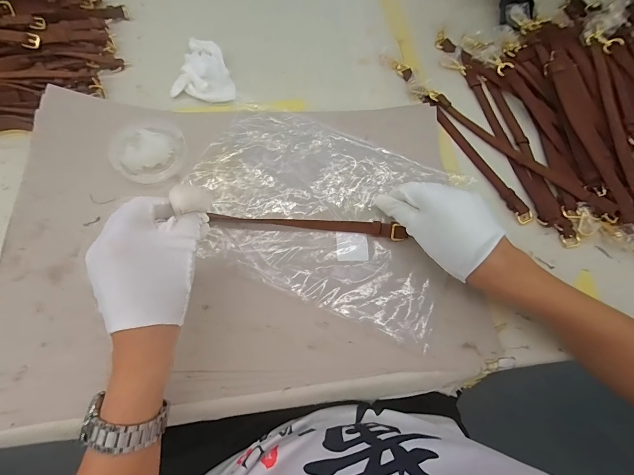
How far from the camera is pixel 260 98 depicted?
49.5 cm

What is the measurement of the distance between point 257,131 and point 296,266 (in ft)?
0.71

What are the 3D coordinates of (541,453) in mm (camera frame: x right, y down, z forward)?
(300, 289, 422)

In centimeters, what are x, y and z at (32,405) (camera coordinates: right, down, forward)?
(-29.8, 17.6, 33.1)

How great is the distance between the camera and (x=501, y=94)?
20.21 inches

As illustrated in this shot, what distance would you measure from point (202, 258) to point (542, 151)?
51.6 centimetres

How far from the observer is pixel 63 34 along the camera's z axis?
49.1 cm

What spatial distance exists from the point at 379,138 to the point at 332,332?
29.4cm

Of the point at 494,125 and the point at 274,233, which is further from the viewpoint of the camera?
the point at 494,125

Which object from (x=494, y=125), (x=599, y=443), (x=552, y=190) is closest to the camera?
(x=599, y=443)

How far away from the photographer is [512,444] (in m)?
0.45

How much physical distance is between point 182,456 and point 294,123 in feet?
1.53

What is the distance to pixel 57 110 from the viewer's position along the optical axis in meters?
0.42

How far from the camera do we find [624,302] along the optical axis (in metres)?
0.41

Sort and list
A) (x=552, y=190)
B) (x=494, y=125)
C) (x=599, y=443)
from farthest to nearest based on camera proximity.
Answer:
1. (x=494, y=125)
2. (x=552, y=190)
3. (x=599, y=443)

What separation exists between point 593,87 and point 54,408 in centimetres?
83.5

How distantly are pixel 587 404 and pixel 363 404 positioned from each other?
0.27 metres

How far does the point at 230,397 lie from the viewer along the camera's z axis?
340 mm

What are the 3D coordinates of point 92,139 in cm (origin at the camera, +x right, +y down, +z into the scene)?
(-30.7, -13.4, 43.2)

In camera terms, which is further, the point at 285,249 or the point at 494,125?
the point at 494,125

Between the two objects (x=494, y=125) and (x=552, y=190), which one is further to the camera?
(x=494, y=125)

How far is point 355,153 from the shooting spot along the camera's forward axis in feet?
1.51

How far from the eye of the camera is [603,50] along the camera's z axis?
512 mm
